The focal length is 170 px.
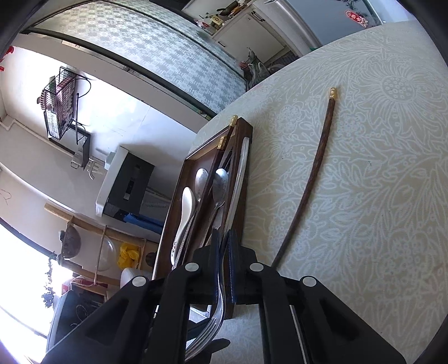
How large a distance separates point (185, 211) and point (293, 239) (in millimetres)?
188

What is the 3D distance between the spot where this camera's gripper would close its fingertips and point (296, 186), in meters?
0.090

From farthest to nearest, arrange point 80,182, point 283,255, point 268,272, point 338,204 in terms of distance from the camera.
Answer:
point 80,182
point 283,255
point 338,204
point 268,272

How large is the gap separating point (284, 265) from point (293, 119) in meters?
0.180

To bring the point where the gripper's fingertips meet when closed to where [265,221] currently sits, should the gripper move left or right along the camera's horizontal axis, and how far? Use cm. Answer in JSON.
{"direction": "right", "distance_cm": 4.4}

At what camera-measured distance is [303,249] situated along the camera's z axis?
13.1 cm

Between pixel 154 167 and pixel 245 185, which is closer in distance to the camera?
pixel 245 185

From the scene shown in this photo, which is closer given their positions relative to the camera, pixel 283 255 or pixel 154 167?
pixel 283 255

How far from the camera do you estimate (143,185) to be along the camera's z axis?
0.923 metres

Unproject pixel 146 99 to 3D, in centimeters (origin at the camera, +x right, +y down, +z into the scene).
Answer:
(-32.3, -37.4, 60.0)

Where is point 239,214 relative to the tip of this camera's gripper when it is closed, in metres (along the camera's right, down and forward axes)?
(0.018, -0.007, 0.071)

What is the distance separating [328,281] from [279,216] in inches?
3.28

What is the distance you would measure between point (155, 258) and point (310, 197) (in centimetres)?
122.8

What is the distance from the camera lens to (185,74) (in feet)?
2.960

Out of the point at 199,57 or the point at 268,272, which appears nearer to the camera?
the point at 268,272

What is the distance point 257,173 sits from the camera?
0.720ft

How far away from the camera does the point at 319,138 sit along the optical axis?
0.528ft

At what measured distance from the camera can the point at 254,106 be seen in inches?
11.76

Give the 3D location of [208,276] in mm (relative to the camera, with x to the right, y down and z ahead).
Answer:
(-8, 44, 79)

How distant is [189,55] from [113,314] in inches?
58.16

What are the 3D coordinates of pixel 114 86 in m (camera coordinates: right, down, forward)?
(-0.442, -0.415, 0.501)

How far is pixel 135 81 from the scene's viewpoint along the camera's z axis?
1.919 ft

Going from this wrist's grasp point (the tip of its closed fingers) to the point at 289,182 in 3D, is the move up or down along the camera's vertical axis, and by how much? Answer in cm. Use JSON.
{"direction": "up", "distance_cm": 4.3}

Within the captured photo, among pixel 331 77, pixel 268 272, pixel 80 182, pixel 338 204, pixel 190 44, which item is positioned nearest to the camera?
pixel 268 272

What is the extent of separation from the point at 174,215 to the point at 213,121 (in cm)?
25.9

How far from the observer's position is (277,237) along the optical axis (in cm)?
15.8

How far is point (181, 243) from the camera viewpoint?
0.825ft
